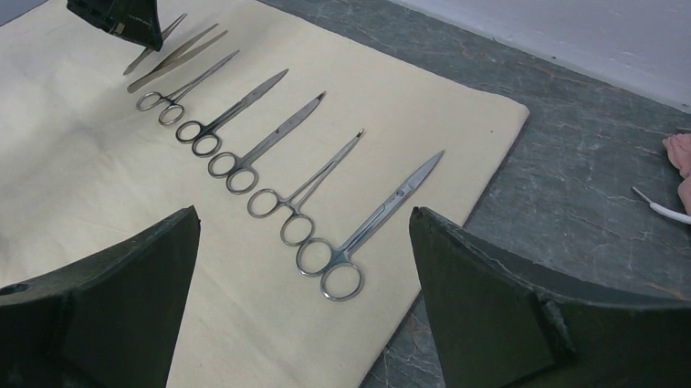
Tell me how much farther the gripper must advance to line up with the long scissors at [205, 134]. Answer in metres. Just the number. 0.183
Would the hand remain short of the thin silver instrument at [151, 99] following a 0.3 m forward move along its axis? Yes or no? no
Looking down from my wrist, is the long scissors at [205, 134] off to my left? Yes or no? yes
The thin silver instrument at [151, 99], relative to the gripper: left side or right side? left
